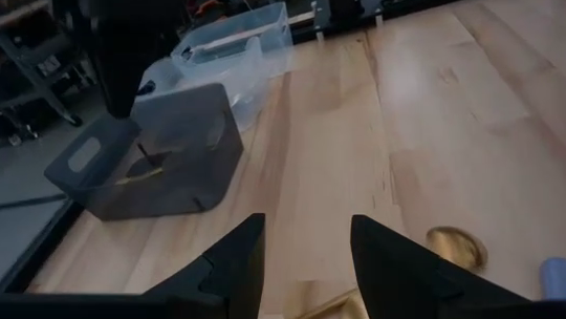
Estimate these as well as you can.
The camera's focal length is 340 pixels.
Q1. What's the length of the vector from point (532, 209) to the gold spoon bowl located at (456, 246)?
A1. 3 in

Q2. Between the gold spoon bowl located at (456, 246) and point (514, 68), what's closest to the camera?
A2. The gold spoon bowl located at (456, 246)

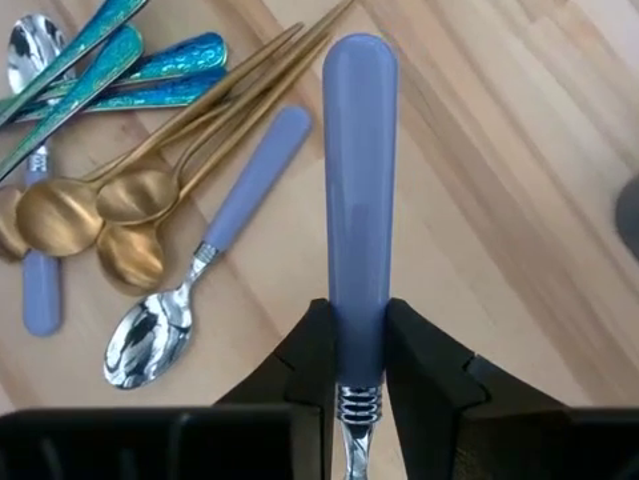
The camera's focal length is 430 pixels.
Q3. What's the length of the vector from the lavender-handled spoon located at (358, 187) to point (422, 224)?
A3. 5 in

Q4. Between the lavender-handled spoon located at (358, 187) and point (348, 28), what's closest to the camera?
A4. The lavender-handled spoon located at (358, 187)

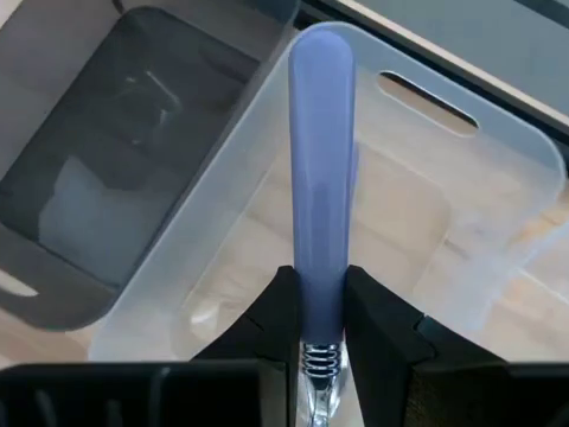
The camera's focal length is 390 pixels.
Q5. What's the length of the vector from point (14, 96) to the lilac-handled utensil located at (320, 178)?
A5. 10 in

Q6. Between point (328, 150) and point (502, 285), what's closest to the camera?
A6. Point (328, 150)

